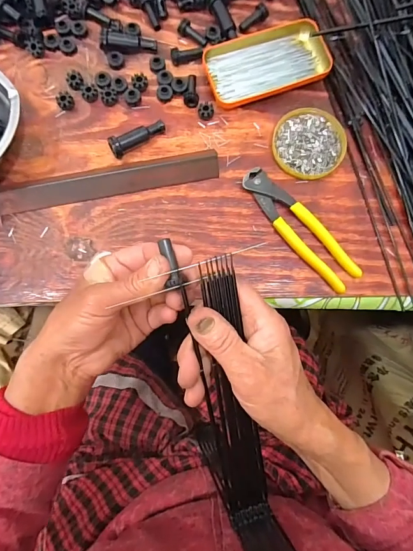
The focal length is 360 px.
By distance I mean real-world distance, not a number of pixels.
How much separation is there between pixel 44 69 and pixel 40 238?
21.5 cm

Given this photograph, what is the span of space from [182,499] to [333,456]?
19.8cm

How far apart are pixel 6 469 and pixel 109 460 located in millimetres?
222

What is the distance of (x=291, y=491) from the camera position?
39.1cm

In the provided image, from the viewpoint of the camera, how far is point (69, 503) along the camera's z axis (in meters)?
0.446

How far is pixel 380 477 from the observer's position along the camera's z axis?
0.919 ft

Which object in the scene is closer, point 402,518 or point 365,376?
point 402,518

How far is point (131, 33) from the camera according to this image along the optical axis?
44.2 centimetres

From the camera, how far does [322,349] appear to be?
101.9cm

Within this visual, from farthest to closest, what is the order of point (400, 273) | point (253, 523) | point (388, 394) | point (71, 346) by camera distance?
point (388, 394) > point (400, 273) > point (253, 523) > point (71, 346)

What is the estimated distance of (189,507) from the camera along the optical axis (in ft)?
1.146

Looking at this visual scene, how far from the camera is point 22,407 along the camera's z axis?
0.901ft

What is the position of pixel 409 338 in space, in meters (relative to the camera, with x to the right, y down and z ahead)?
(0.515, 0.161, 0.920)

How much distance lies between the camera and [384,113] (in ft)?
1.385

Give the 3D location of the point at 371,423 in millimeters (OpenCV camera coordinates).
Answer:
(349, 312, 764)

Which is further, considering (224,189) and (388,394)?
(388,394)

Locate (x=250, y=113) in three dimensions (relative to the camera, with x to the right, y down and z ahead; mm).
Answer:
(53, -194, 435)

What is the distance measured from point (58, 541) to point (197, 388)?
313 millimetres

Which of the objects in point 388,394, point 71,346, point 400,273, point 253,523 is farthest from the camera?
point 388,394

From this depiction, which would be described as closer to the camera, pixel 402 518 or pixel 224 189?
pixel 402 518

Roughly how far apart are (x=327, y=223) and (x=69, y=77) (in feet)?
1.141

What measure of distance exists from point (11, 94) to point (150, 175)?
0.164 metres

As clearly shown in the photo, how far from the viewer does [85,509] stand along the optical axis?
16.89 inches
